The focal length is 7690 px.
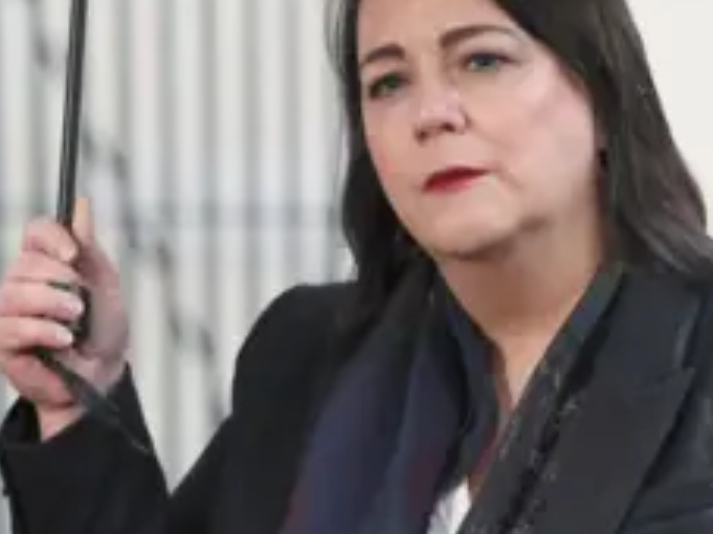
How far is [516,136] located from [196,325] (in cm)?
733

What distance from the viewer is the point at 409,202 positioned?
5.97m

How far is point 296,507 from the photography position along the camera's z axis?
246 inches

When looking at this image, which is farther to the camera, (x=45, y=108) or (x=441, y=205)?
(x=45, y=108)

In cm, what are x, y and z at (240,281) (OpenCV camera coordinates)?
(-21, 3, 1395)

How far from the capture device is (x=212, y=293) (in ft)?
42.6

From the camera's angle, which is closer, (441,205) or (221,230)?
(441,205)

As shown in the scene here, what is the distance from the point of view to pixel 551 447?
19.6 feet

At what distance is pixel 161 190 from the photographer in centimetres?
1268

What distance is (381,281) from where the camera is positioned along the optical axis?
6.50m

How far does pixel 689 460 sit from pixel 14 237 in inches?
287

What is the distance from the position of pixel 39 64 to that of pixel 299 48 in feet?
4.86

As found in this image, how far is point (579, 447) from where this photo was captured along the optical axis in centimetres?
592

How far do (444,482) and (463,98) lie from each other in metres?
0.35

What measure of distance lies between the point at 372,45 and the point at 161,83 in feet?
20.7

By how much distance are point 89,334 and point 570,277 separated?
52 centimetres

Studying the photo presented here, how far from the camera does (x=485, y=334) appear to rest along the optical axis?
244 inches

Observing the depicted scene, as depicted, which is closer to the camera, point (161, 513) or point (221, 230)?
point (161, 513)

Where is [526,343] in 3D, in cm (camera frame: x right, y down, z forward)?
(13, 6, 613)

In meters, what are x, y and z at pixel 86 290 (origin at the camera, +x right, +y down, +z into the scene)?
(-0.22, 0.02, 6.38)

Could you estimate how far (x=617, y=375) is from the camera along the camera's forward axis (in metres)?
5.95
